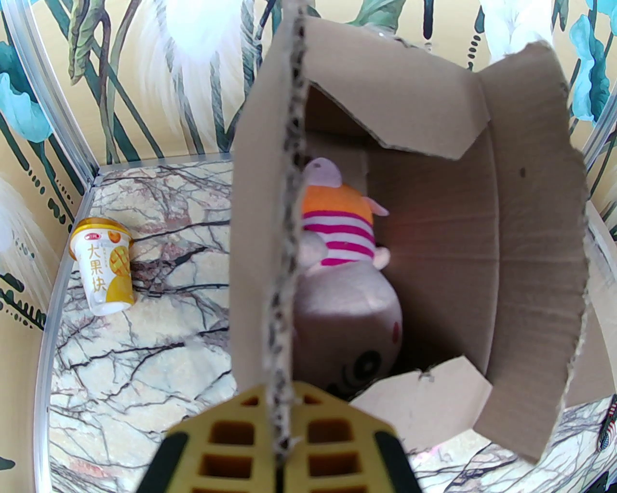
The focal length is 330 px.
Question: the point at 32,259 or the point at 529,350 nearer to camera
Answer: the point at 529,350

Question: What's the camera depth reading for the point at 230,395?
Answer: 13.1 inches

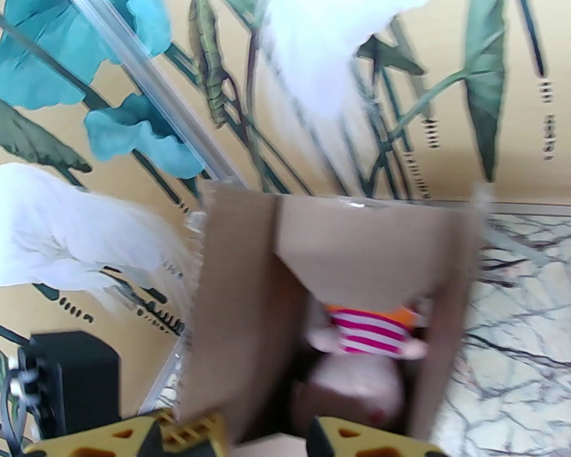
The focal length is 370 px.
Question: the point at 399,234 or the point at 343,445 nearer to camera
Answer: the point at 343,445

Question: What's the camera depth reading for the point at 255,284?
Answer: 9.5 inches

